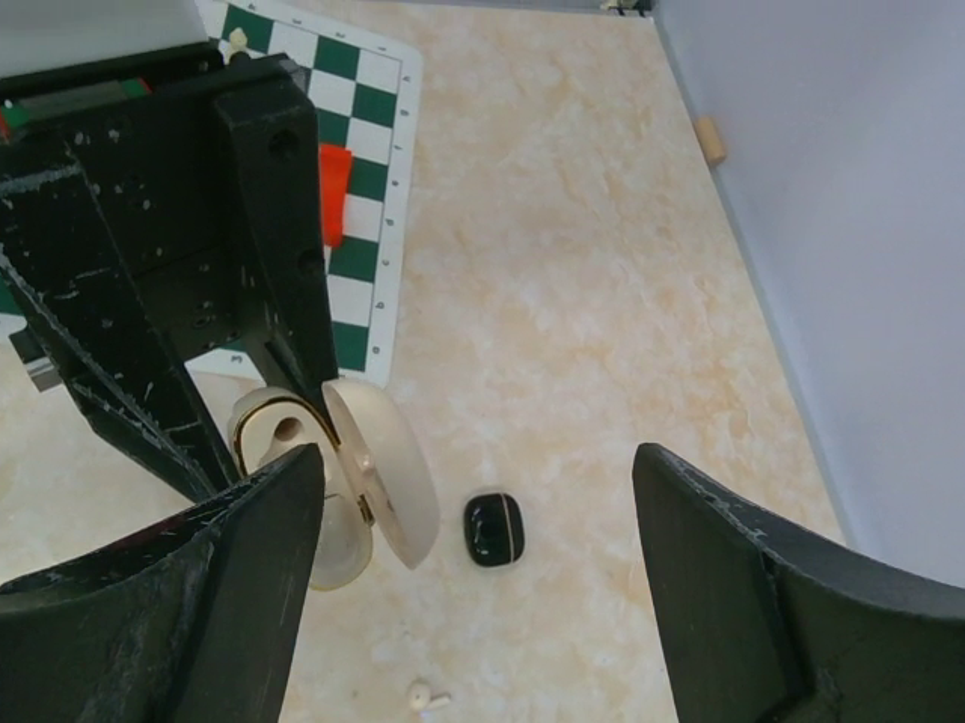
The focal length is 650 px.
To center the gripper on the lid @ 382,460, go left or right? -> left
